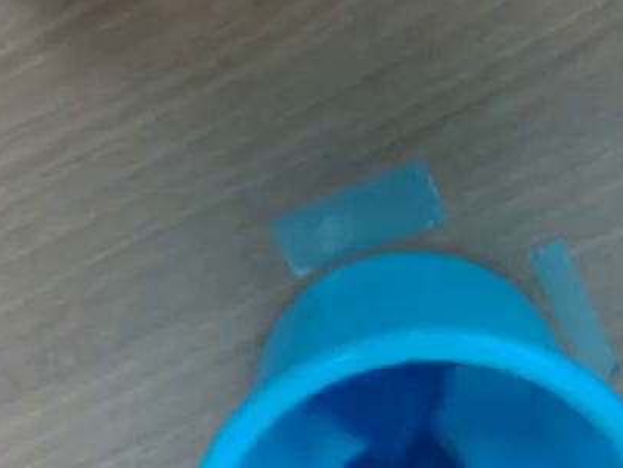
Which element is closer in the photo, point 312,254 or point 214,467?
point 214,467

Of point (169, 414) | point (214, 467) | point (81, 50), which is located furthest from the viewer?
point (169, 414)

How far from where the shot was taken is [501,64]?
233 mm

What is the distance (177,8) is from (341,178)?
58 millimetres

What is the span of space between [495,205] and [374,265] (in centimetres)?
3.6

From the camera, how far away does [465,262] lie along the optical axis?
0.806 ft

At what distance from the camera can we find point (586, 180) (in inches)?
9.49

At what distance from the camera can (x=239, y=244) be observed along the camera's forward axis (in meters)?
0.25

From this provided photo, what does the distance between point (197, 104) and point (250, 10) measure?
2.7cm

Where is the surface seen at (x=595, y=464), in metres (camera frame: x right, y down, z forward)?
(0.064, 0.052, 0.210)

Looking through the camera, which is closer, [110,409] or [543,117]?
[543,117]

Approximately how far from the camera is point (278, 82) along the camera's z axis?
23.7 cm

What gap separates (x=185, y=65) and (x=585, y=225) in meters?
0.11

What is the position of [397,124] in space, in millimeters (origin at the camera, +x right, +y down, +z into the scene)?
(22, -28, 239)

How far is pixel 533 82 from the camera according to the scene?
0.23 meters

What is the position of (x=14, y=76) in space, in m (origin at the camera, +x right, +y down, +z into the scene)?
(-0.073, -0.039, 0.239)

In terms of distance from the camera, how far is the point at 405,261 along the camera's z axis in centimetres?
24.0

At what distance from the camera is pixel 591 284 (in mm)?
250

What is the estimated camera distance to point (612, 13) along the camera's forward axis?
0.23 metres

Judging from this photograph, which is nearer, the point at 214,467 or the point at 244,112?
the point at 214,467

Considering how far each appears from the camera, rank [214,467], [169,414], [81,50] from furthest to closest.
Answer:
[169,414] > [81,50] > [214,467]

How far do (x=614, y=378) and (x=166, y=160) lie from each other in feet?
0.44

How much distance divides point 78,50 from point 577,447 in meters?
0.15
